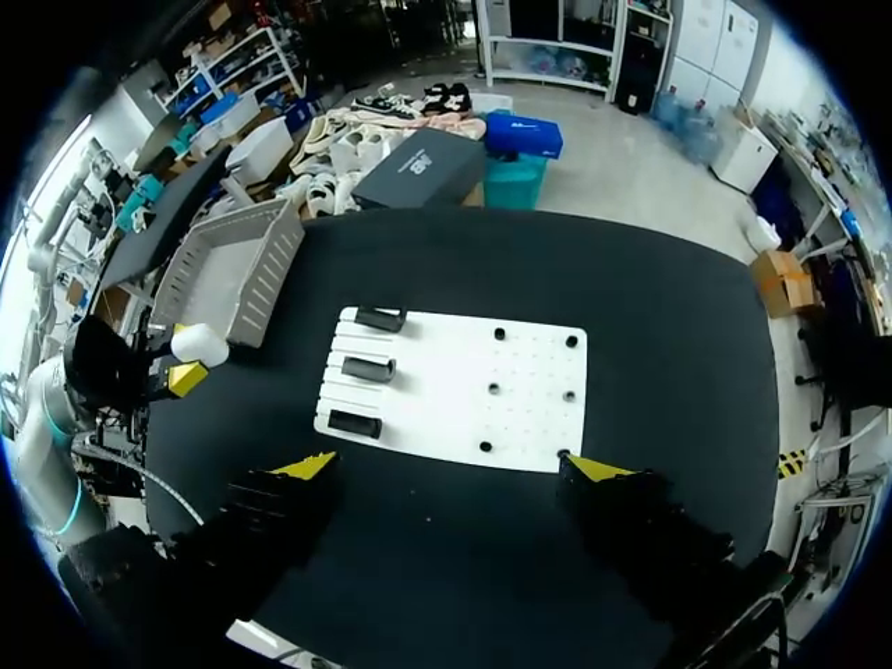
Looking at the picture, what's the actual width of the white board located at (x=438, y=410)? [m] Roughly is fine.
~0.16 m
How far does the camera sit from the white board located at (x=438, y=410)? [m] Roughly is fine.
~0.30 m
